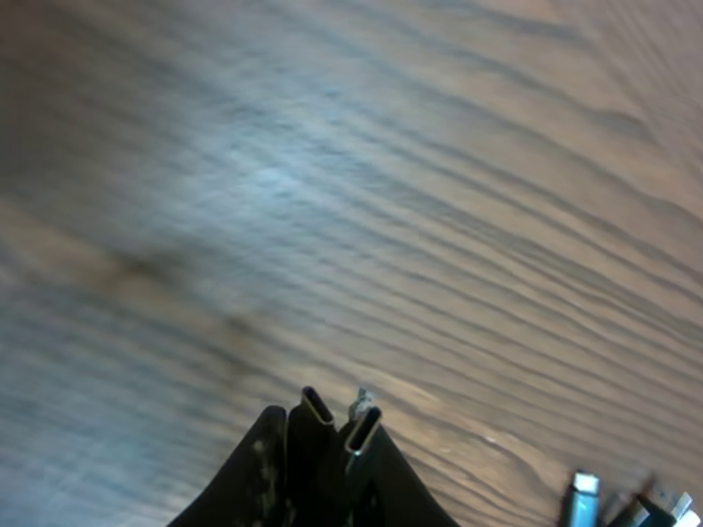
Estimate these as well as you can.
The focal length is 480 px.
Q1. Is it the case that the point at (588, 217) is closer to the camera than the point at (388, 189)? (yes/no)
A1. no

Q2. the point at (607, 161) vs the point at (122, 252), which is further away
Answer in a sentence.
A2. My answer is the point at (607, 161).

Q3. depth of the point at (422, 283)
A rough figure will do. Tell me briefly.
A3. Close to 15 cm.

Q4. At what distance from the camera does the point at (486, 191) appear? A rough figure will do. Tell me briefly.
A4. Maybe 15 cm.

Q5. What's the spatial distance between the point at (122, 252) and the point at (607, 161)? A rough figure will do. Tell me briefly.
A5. Looks like 16 cm.

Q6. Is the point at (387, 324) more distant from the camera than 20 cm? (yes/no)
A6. no

